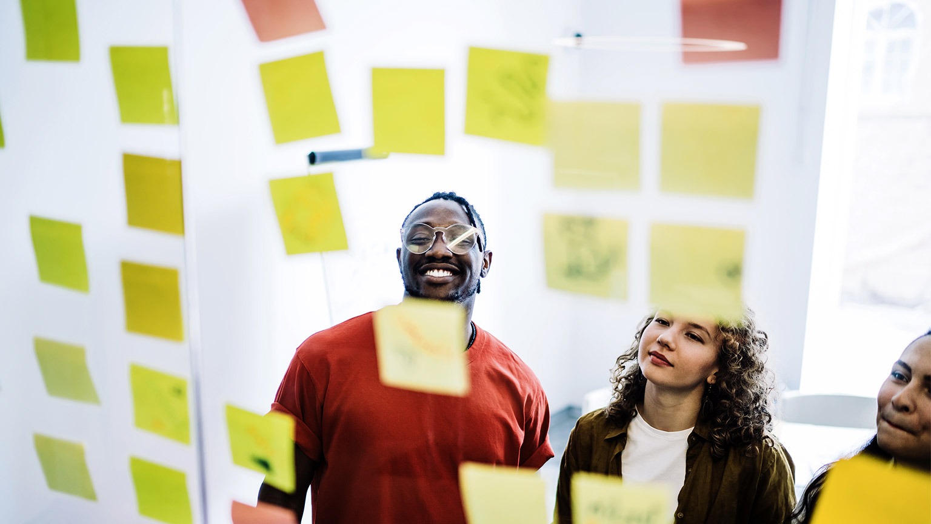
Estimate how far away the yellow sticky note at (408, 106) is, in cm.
83.4
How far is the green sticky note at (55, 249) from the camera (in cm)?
111.4
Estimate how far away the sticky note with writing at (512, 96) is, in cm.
75.6
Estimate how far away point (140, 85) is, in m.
1.078
